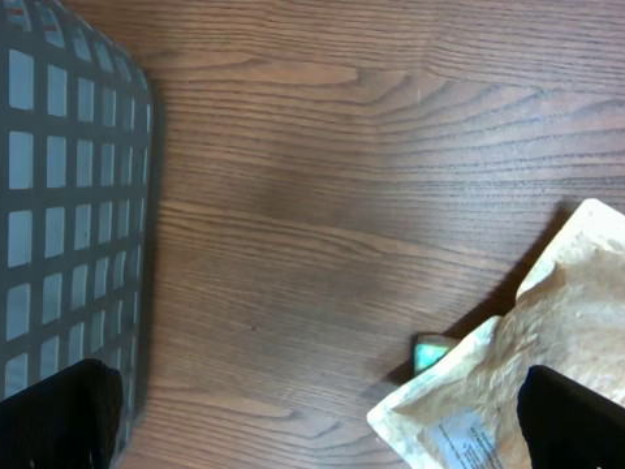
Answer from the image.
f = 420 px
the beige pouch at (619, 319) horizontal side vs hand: right
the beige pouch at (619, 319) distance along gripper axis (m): 0.120
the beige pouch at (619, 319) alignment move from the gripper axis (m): 0.171 right / 0.074 down
